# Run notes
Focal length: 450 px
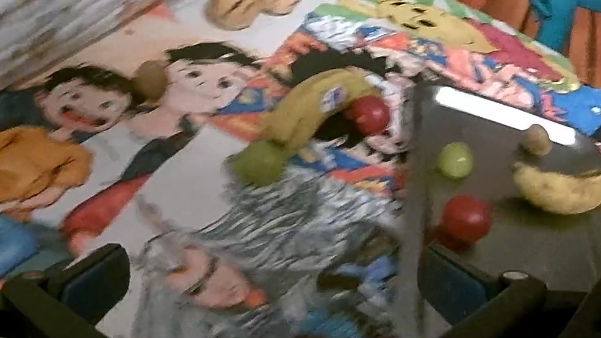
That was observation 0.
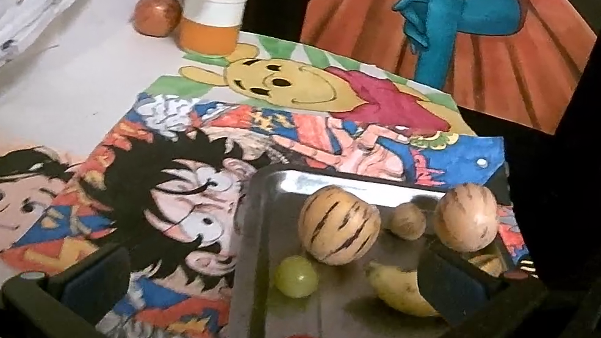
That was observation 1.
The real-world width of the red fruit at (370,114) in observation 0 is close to 29 mm.
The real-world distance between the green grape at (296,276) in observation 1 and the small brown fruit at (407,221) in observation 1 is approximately 107 mm.
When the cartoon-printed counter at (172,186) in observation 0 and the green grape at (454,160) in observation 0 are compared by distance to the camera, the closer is the cartoon-printed counter.
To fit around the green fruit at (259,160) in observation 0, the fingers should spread 35 mm.
